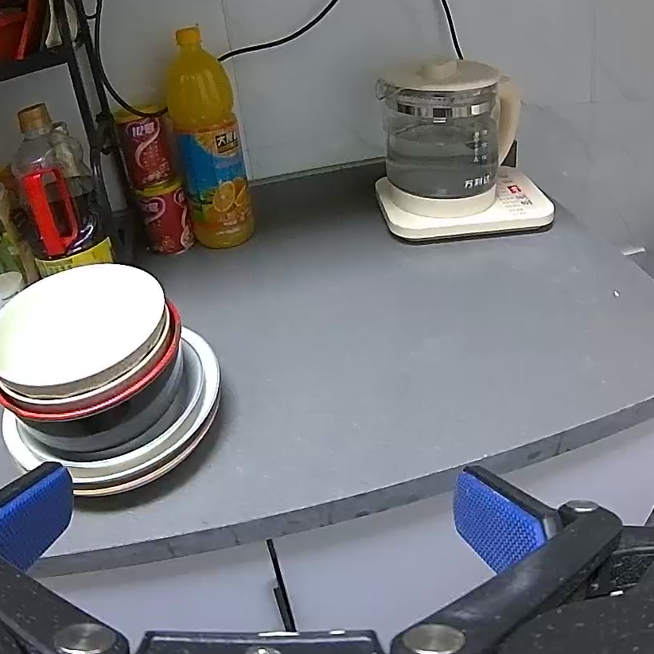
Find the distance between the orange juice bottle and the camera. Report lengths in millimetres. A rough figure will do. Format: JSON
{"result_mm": 634}
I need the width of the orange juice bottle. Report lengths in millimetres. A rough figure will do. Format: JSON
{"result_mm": 75}
